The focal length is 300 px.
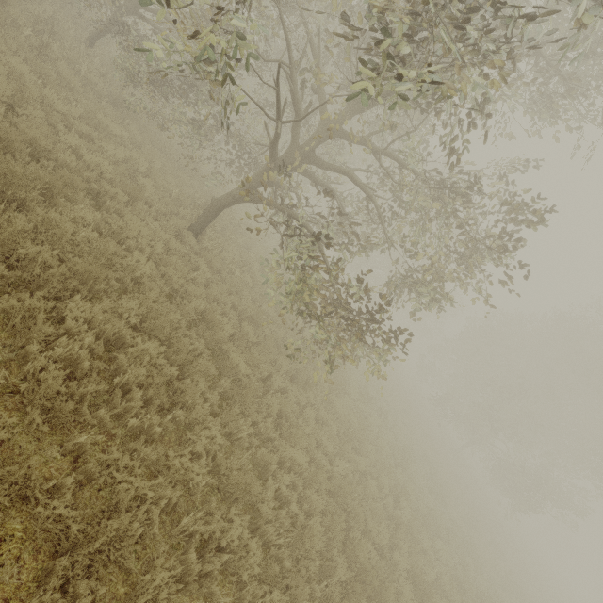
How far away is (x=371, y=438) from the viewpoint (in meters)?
12.0

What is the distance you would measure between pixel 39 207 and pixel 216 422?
15.8 ft

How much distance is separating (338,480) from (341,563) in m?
1.57

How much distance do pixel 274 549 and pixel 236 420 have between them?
2178 millimetres

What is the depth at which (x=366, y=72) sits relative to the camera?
10.1 ft

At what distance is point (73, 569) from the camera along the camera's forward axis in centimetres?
293

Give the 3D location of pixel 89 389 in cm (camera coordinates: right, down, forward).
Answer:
(-276, 114, 391)

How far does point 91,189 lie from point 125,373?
482 centimetres

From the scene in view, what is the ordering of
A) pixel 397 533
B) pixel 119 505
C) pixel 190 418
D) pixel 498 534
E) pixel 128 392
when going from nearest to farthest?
1. pixel 119 505
2. pixel 128 392
3. pixel 190 418
4. pixel 397 533
5. pixel 498 534

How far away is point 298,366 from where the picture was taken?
9867mm

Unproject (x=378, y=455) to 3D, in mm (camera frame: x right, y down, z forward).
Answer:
(2819, 5656, 11070)

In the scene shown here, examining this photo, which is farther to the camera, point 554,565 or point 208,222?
point 554,565

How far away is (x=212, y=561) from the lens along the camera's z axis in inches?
157

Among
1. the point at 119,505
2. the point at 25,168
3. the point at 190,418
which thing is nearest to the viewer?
the point at 119,505

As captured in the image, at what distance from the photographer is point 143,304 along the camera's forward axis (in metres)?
5.59

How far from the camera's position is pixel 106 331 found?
4711mm

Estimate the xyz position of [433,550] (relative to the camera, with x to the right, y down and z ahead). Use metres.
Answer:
(4.36, 8.20, 9.92)

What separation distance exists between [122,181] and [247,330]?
515 centimetres

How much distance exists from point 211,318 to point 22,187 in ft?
12.8

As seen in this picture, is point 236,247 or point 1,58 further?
point 236,247

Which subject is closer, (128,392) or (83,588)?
(83,588)

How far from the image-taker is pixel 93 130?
26.3 feet

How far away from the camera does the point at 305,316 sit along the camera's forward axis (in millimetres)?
7594
